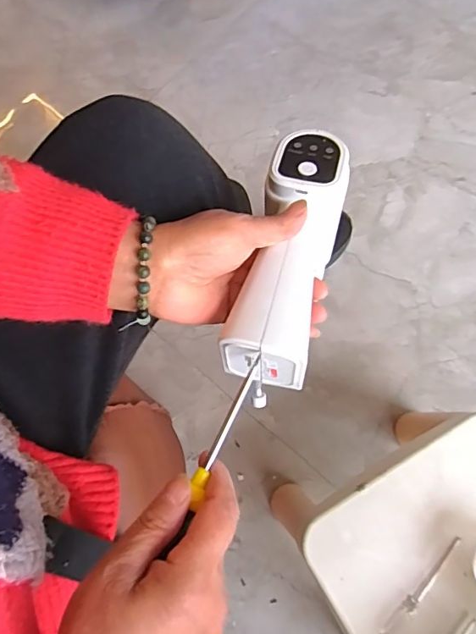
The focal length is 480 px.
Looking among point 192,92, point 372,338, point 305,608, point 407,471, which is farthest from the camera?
point 192,92

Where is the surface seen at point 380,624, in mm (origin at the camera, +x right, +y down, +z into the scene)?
(134, 288, 466)

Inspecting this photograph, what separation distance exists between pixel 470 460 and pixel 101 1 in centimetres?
99.7

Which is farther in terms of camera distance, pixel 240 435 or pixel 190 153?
pixel 240 435

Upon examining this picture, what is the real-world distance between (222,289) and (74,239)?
10.1 centimetres

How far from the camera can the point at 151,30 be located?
35.11 inches

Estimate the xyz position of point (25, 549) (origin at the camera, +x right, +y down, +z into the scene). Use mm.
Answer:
(-110, 120, 255)

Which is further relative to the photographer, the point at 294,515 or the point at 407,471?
the point at 294,515

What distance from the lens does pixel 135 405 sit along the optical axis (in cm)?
54.0

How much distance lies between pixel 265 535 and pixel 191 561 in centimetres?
50.0

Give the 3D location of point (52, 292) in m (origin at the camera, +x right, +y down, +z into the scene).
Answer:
(-0.111, -0.015, 0.285)

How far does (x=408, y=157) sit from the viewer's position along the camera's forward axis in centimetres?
83.6

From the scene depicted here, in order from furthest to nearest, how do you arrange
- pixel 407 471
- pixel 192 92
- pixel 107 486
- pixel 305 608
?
pixel 192 92, pixel 305 608, pixel 407 471, pixel 107 486

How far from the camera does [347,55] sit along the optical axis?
2.890 ft

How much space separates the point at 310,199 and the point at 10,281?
0.201m

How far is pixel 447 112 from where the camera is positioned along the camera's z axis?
0.860 m

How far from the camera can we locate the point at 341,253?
0.785 meters

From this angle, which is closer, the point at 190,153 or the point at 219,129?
the point at 190,153

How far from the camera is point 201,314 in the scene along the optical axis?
0.312 meters

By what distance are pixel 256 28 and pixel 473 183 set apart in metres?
0.498

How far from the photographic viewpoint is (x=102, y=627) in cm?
22.1

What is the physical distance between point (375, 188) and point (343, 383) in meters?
0.340

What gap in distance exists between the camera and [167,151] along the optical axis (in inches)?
12.61
